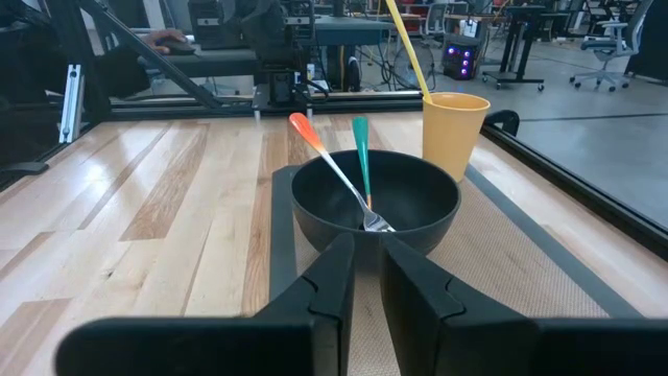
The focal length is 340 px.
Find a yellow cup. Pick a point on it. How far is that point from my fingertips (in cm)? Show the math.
Where the fingertips would meet: at (367, 247), depth ≈ 10.9 cm
Yellow cup: at (455, 111), depth ≈ 38.7 cm
Ahead = object depth - fingertip depth = 38.7 - 10.9 = 27.8 cm
Right of the fingertips ≈ 12.9 cm
Down from the fingertips ≈ -10.8 cm
Total distance = √(ahead² + right² + down²) = √(27.8² + 12.9² + (-10.8)²) = 32.5 cm
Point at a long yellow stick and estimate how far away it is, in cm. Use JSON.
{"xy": [428, 97], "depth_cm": 41.1}
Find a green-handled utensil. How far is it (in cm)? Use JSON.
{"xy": [360, 124], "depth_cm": 36.3}
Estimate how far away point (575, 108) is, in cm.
364.3
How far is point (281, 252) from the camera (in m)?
0.33
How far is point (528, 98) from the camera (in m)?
3.96
